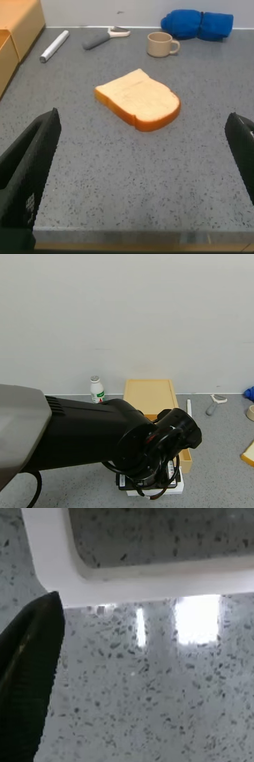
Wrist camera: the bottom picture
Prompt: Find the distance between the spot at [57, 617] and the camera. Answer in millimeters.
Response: About 118 millimeters from the camera.

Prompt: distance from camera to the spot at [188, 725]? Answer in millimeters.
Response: The spot at [188, 725] sits about 225 millimeters away.

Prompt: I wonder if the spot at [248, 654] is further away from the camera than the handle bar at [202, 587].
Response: yes

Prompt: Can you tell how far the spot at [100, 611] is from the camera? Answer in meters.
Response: It's 0.192 meters away.

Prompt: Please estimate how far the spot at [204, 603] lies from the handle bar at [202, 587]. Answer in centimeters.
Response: That's roughly 3.9 centimeters.

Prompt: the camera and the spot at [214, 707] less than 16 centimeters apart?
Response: no

